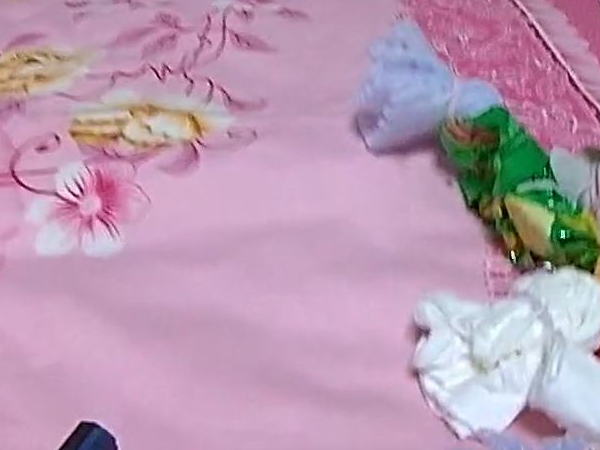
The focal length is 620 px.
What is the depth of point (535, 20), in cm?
55.0
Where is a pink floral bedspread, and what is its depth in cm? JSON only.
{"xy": [49, 201], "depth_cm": 28.4}
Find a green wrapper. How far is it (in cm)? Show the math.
Pixel: (499, 165)
Edges: (484, 220), (551, 175)
Size in pixels = √((551 - 484)² + (220 - 175)²) = 81 px
Real size ≈ 3.9 cm
Depth = focal length × real size / size in pixels = 620 × 3.9 / 81 = 29.9 cm
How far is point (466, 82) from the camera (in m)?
0.312
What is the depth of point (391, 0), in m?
0.552
